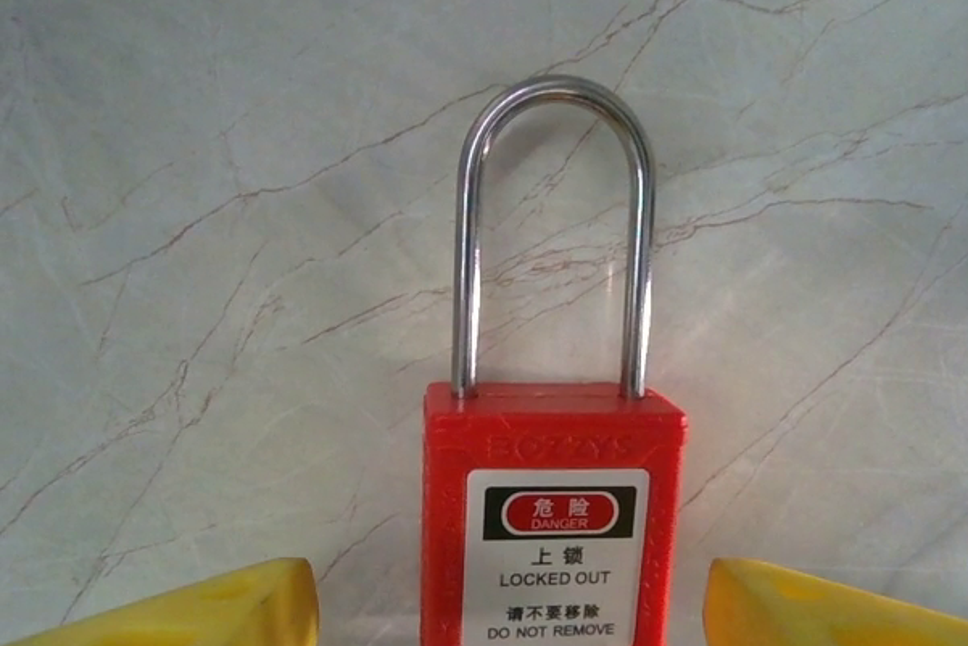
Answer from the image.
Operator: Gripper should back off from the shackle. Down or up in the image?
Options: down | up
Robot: down
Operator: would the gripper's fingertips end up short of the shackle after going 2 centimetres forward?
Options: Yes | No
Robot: Yes
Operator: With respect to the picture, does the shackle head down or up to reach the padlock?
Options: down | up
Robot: down
